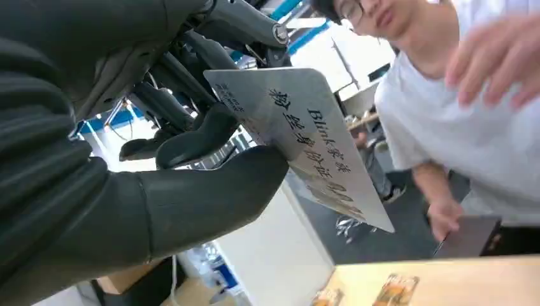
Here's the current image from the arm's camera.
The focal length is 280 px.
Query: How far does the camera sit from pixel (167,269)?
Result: 794 millimeters.
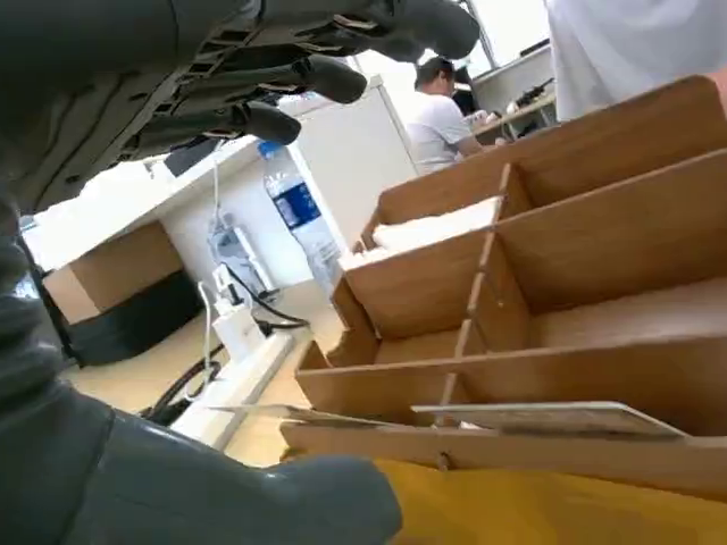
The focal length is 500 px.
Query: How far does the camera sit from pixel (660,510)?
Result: 136 millimeters.
